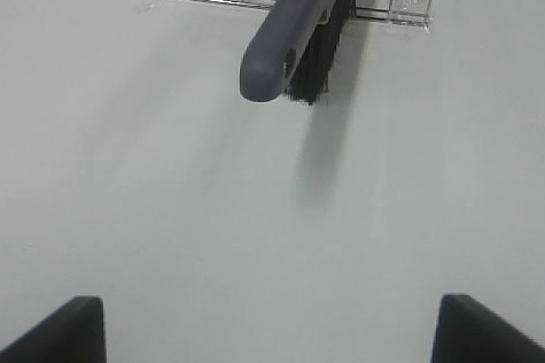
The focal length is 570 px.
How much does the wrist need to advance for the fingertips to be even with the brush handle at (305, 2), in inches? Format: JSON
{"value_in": 11.2}
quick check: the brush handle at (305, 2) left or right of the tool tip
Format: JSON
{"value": "right"}
